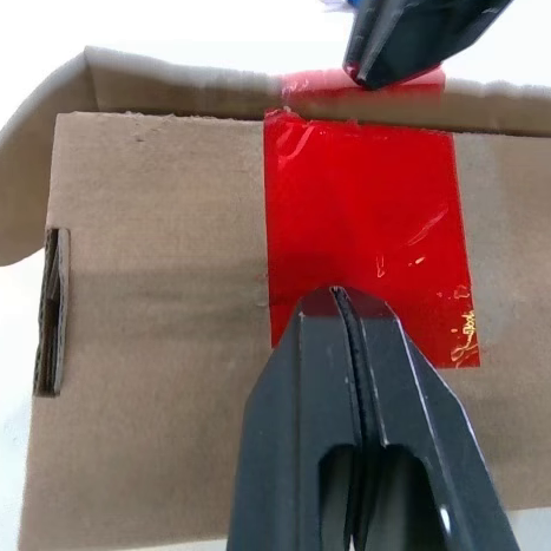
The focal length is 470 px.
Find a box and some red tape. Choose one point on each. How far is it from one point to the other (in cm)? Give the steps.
Box: at (165, 279), depth ≈ 10.2 cm
Red tape: at (366, 231), depth ≈ 11.4 cm
Gap in the image plane ≈ 4.7 cm
Depth gap = 11.4 − 10.2 = 1.2 cm
Total distance = √(gap in the image plane² + depth gap²) = √(4.7² + 1.2²) = 4.9 cm
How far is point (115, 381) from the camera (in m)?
0.094
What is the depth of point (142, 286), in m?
0.101
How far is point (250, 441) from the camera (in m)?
0.062
